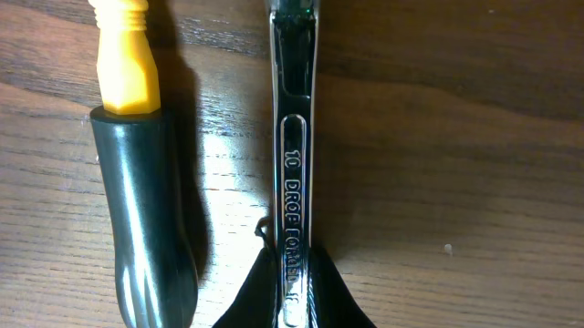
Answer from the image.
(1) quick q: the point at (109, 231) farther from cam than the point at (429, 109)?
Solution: Yes.
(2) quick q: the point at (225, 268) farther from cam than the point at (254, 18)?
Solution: Yes.
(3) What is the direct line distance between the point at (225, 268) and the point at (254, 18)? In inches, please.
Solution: Approximately 3.1 inches.
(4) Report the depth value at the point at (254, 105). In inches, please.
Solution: Approximately 3.0 inches.
